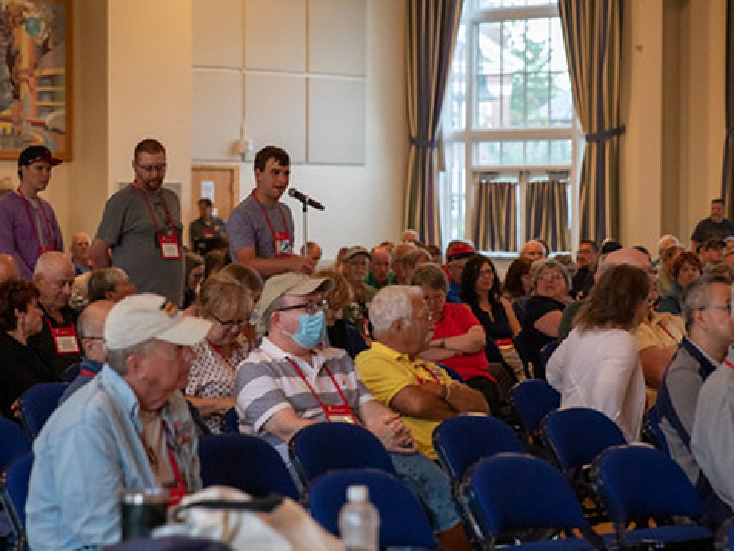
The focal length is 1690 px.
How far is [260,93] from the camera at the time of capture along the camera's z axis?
18.9 m

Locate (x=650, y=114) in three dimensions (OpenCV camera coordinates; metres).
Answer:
(3.07, -1.74, 18.37)

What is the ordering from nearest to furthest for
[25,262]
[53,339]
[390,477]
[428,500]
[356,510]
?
[356,510] < [390,477] < [428,500] < [53,339] < [25,262]

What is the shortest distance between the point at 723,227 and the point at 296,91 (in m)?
5.14

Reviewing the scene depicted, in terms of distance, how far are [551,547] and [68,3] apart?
13.2 metres

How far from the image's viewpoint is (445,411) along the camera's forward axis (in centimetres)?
614

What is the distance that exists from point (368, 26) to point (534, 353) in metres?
11.1

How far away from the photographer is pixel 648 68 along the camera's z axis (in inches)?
722

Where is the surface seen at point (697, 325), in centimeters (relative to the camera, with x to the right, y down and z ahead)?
(114, 17, 586)

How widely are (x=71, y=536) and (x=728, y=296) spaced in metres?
2.85

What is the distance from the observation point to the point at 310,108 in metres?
19.4

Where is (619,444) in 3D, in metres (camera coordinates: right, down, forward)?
(0.90, 0.60, 6.08)

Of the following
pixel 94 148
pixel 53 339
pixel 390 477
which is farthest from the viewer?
pixel 94 148

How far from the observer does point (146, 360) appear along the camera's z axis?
3978mm

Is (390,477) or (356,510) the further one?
(390,477)

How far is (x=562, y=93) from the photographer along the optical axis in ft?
64.6

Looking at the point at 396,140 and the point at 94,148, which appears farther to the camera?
the point at 396,140

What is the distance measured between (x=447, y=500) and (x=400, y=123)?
588 inches

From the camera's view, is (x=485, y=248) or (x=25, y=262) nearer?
(x=25, y=262)

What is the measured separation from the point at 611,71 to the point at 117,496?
15.5m

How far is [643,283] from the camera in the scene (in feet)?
22.4

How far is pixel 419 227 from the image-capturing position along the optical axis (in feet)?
66.4

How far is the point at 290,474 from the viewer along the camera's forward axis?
5075 mm
